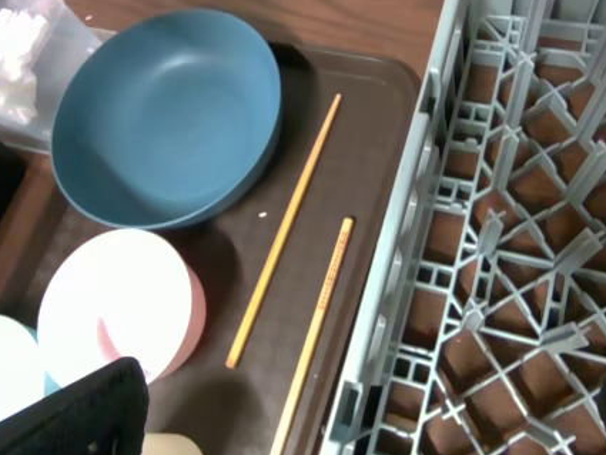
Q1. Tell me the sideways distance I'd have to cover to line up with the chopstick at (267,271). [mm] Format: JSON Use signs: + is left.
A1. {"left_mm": 79}

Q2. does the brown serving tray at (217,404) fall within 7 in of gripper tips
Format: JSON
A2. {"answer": false}

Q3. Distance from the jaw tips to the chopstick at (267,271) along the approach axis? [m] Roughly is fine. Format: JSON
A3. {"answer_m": 0.24}

